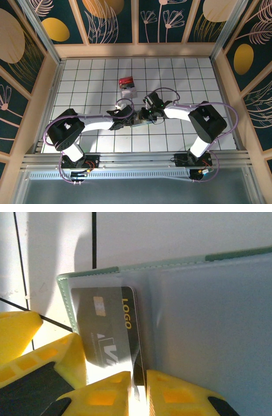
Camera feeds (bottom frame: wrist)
Prompt: Tell me the distance from the viewpoint to the open card holder at column 204, row 331. I need it in cm. Number only.
Response: 7.2

Prompt: What is the Euclidean distance between the dark credit card at column 108, row 327 and the open card holder at column 204, row 331 (cm)? Number only.
Response: 5.2

Prompt: depth from camera for the dark credit card at column 108, row 327
I need it in cm. Number only.
Response: 9.9

Prompt: How much distance separates the camera from the spot at column 86, row 357 (cm)? Number only.
Response: 12.1

Prompt: Tell which is farther away: the spot at column 227, row 294 or the spot at column 145, row 324.
Response: spot at column 145, row 324

Prompt: Find which of the spot at column 82, row 323 and the spot at column 222, row 249 lies farther from the camera.
Response: spot at column 82, row 323

